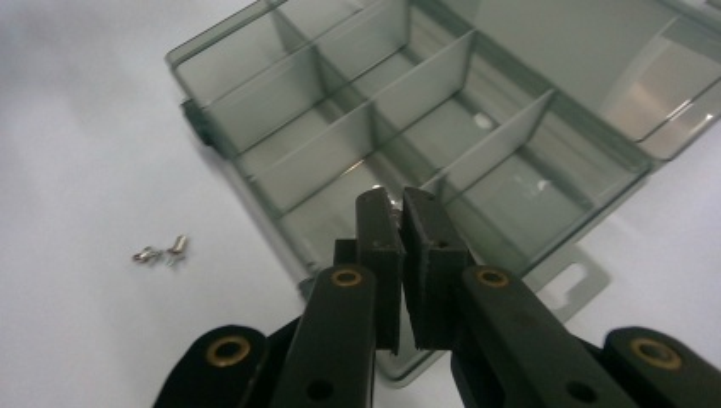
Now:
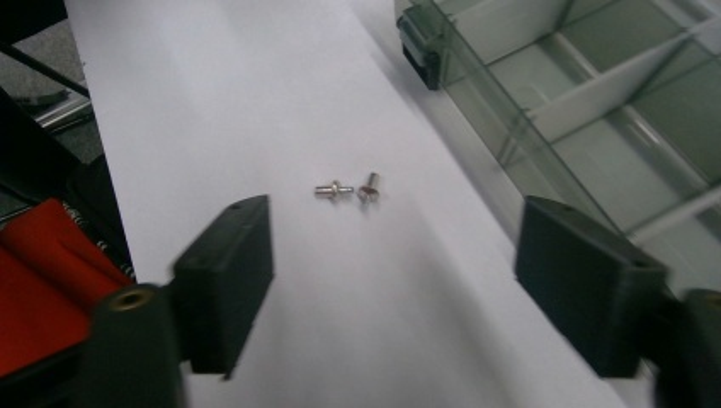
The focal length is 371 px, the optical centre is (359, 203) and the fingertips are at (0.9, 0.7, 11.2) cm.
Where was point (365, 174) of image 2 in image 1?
[174, 238]
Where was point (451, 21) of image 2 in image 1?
[205, 112]
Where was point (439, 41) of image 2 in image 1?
[207, 126]
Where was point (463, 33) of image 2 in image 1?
[220, 119]
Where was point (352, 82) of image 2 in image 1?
[169, 160]
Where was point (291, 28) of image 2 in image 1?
[123, 119]
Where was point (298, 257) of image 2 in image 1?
[120, 316]
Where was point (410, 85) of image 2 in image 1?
[214, 157]
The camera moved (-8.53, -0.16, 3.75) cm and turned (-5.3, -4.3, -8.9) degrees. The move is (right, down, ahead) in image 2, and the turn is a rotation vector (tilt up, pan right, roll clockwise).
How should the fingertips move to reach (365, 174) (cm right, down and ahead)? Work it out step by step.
Match in image 1: (174, 238)
Lens distortion: small
Without the rotation = (174, 238) rotated by (5.3, 4.3, 8.9) degrees = (207, 177)
Disparity in x = 207 - 365 = -158 px
Pixels from centre = 207 - 359 = -152 px
Depth = (focal length · move right - pixels from centre · move ahead) / disparity = (371 · (-8.53) - (-152) · 3.75) / (-158) = (-3164.63 - (-570)) / (-158) = -2594.63 / (-158) = 16.4 cm
Right of the camera = (x - centre x) · depth / focal length = (365 - 359) · 16.4 / 371 = 0.3 cm
Down from the camera = (y - centre y) · depth / focal length = (174 - 203) · 16.4 / 371 = -1.3 cm
From the fingertips = (right, down, depth) - fingertips = (0.3, -1.3, 16.4) - (0.9, 0.7, 11.2) = (-0.6, -2.0, 5.2) cm
Is that point where the fingertips would close? no
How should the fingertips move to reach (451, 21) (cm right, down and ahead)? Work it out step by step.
Match in image 1: (205, 112)
Lens distortion: small
Without the rotation = (205, 112) rotated by (5.3, 4.3, 8.9) degrees = (251, 57)
Disparity in x = 251 - 451 = -200 px
Pixels from centre = 251 - 359 = -108 px
Depth = (focal length · move right - pixels from centre · move ahead) / disparity = (371 · (-8.53) - (-108) · 3.75) / (-200) = (-3164.63 - (-405)) / (-200) = -2759.63 / (-200) = 13.8 cm
Right of the camera = (x - centre x) · depth / focal length = (451 - 359) · 13.8 / 371 = 3.4 cm
Down from the camera = (y - centre y) · depth / focal length = (21 - 203) · 13.8 / 371 = -6.8 cm
From the fingertips = (right, down, depth) - fingertips = (3.4, -6.8, 13.8) - (0.9, 0.7, 11.2) = (2.5, -7.5, 2.6) cm
Is that point where the fingertips would close? no
